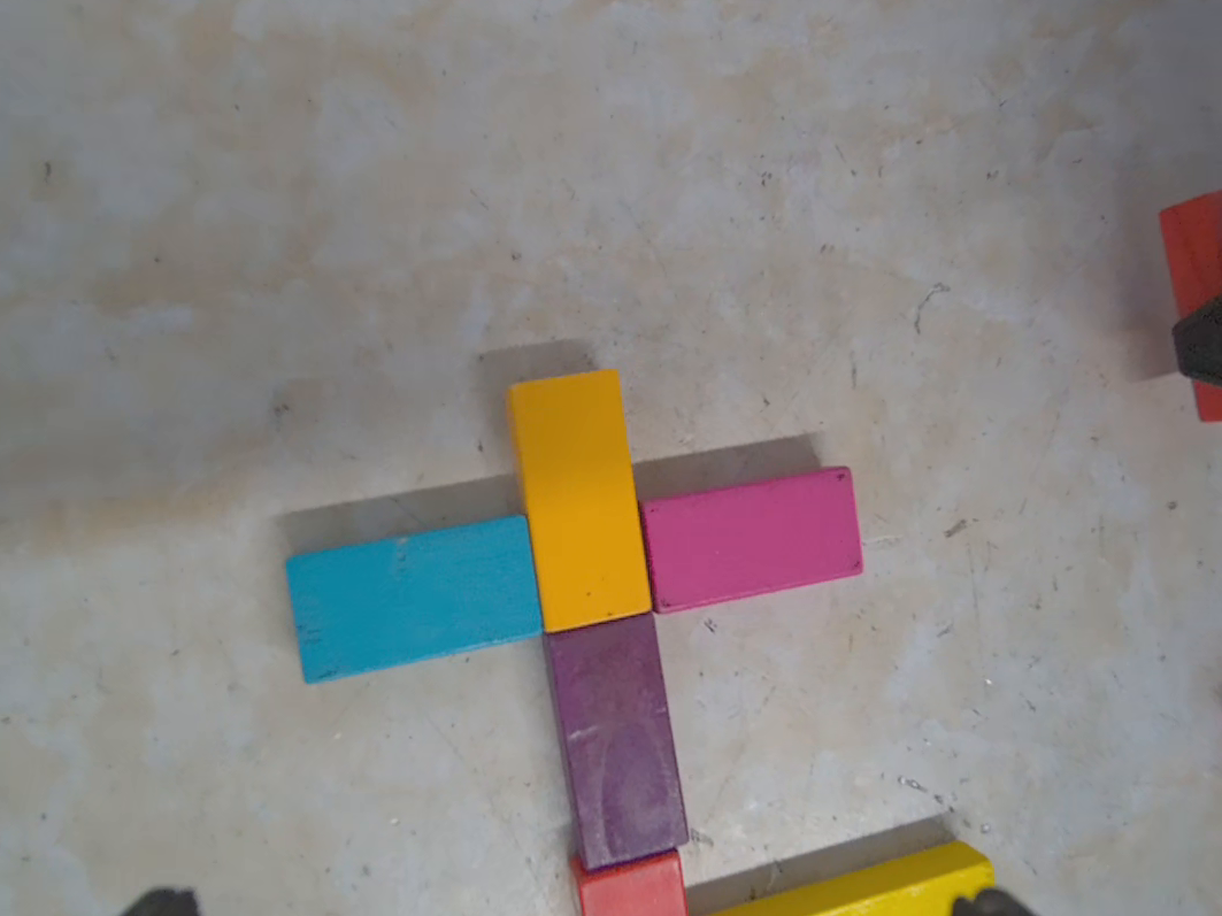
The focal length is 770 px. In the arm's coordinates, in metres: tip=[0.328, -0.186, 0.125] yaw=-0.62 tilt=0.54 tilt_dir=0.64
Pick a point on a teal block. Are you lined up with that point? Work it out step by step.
Teal block: pixel (429, 595)
Where the gripper would land: (470, 690)
Gap right in the image ~ -0.012 m
Gap up in the image ~ 0.025 m
Image right, in the arm's axes = (cos(yaw), sin(yaw)) = (cos(-0.62), sin(-0.62)) = (0.814, -0.581)
Image up, in the arm's axes = (-sin(yaw), cos(yaw)) = (0.581, 0.814)
Move = gap right * image right + gap up * image up = -0.012 * (0.814, -0.581) + 0.025 * (0.581, 0.814) = (0.005, 0.027) m
Goal = tip + move = (0.328, -0.186) + (0.005, 0.027) = (0.333, -0.159) m
Distance to move = sqrt(0.005**2 + 0.027**2) = 0.027 m
Lined up (within 0.02 m)? 0.027 >= 0.02, so no
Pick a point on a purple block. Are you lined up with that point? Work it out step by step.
Purple block: pixel (606, 662)
Where the gripper would land: (470, 690)
Gap right in the image ~ 0.034 m
Gap up in the image ~ 0.008 m
Image right, in the arm's axes = (cos(yaw), sin(yaw)) = (cos(-0.62), sin(-0.62)) = (0.814, -0.581)
Image up, in the arm's axes = (-sin(yaw), cos(yaw)) = (0.581, 0.814)
Move = gap right * image right + gap up * image up = 0.034 * (0.814, -0.581) + 0.008 * (0.581, 0.814) = (0.032, -0.013) m
Goal = tip + move = (0.328, -0.186) + (0.032, -0.013) = (0.360, -0.199) m
Distance to move = sqrt(0.032**2 + (-0.013)**2) = 0.035 m
Lined up (within 0.02 m)? 0.035 >= 0.02, so no
